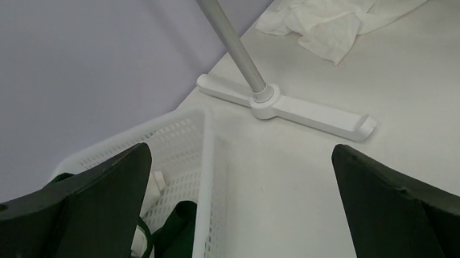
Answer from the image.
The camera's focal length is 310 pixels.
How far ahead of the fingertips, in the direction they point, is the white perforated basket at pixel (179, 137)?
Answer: around 20.8 cm
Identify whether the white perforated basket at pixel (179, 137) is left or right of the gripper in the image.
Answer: left
